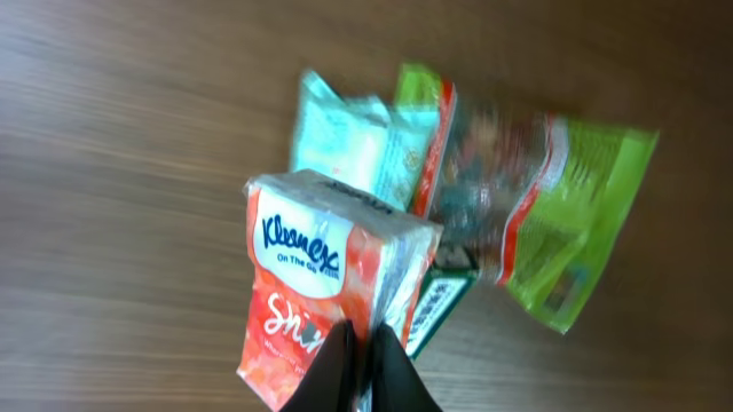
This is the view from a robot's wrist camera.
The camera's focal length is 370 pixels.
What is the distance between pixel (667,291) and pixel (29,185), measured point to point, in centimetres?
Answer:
Approximately 49.1 centimetres.
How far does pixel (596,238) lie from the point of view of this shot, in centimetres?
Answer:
Approximately 24.5 centimetres.
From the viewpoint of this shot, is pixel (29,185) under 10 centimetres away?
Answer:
Nope.
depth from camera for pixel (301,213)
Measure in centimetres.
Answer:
Approximately 9.4 centimetres.
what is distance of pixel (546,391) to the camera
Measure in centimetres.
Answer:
Approximately 32.7 centimetres.
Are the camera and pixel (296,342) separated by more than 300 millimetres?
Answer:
Nope.
